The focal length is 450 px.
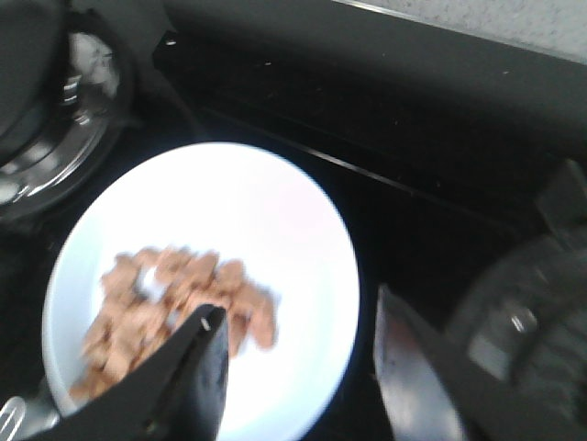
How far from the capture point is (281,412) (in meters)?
0.234

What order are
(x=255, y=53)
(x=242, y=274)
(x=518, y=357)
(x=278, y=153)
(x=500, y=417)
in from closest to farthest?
(x=500, y=417) → (x=518, y=357) → (x=242, y=274) → (x=278, y=153) → (x=255, y=53)

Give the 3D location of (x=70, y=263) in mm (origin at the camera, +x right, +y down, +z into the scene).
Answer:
(-138, 33, 285)

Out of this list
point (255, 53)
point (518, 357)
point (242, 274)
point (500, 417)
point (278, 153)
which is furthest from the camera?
point (255, 53)

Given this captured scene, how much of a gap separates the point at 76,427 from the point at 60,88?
0.269m

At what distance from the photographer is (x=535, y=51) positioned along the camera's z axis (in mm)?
279

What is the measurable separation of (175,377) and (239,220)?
8.15 inches

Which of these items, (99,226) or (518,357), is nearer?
(518,357)

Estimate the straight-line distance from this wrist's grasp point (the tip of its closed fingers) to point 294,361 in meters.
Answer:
0.134

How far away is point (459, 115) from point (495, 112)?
20 millimetres

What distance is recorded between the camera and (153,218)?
0.295 meters

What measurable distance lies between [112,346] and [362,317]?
0.481 ft

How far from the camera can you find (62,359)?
0.264 metres

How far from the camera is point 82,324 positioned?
27.9cm

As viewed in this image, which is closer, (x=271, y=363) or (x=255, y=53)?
(x=271, y=363)

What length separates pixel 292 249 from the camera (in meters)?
0.269

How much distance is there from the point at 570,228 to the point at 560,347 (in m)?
0.058

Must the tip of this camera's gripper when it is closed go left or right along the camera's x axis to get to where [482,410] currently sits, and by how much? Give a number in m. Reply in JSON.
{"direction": "right", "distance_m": 0.025}

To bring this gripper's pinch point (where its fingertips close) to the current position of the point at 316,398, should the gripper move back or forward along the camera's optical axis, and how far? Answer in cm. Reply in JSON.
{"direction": "forward", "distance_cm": 10.6}

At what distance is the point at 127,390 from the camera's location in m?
0.075

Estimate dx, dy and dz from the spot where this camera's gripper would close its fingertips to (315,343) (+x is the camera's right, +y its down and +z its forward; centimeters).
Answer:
(1.0, 3.8, 12.2)

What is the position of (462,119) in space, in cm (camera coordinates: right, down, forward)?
(10.2, -5.3, 27.0)

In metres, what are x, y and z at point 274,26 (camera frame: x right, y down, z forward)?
(-0.011, -0.130, 0.323)

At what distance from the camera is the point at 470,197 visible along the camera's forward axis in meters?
0.254

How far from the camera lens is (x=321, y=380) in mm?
226

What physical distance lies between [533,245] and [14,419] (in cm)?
29.9

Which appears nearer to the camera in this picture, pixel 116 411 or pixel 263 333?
pixel 116 411
